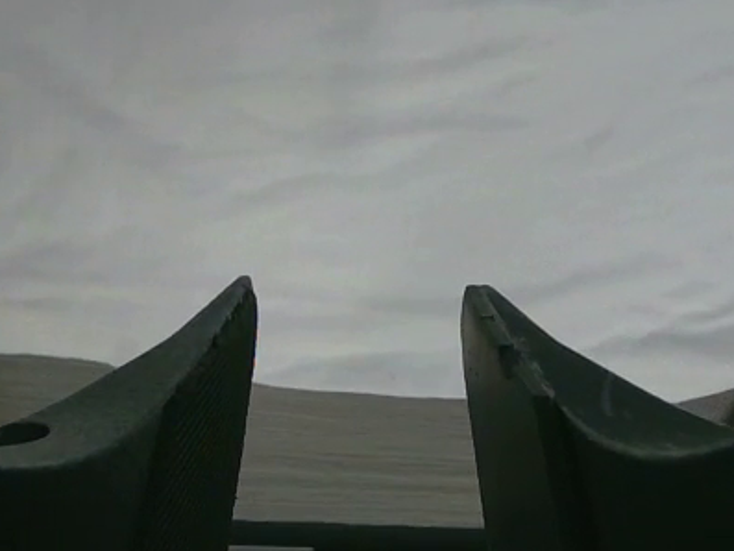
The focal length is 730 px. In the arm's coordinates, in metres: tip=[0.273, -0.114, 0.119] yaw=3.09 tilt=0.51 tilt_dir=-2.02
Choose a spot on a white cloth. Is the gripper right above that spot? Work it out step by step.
White cloth: at (150, 32)
Going straight down, the gripper lands at: (301, 141)
Gap right in the picture ≈ -0.044 m
Gap up in the picture ≈ 0.038 m
Picture right, in the arm's axes = (cos(yaw), sin(yaw)) = (cos(3.09), sin(3.09)) = (-0.999, 0.052)
Picture up, in the arm's axes = (-sin(yaw), cos(yaw)) = (-0.052, -0.999)
Move = gap right × picture right + gap up × picture up = -0.044 × (-0.999, 0.052) + 0.038 × (-0.052, -0.999) = (0.042, -0.040) m
Goal = tip + move = (0.273, -0.114) + (0.042, -0.040) = (0.315, -0.154) m
Distance to move = √(0.042² + (-0.040)²) = 0.058 m
Lined up (within 0.02 m)? 0.058 ≥ 0.02, so no
